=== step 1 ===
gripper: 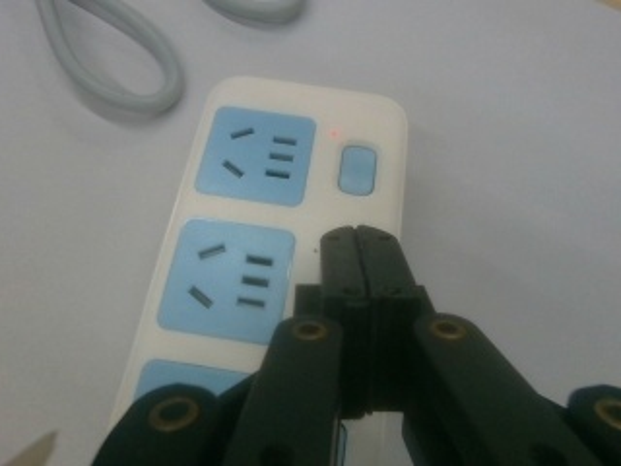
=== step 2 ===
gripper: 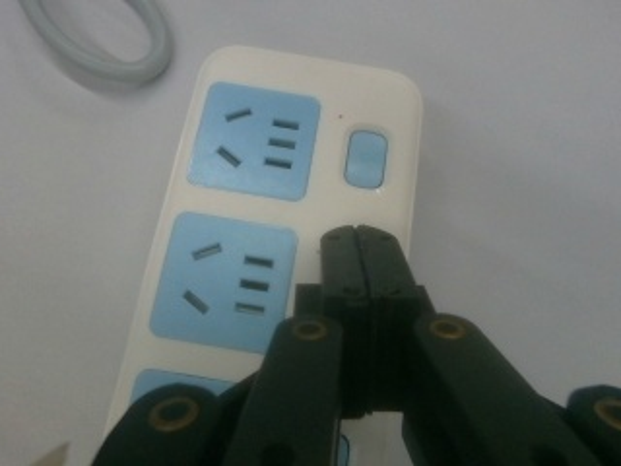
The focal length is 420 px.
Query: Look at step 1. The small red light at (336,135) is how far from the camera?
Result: It's about 142 mm away.
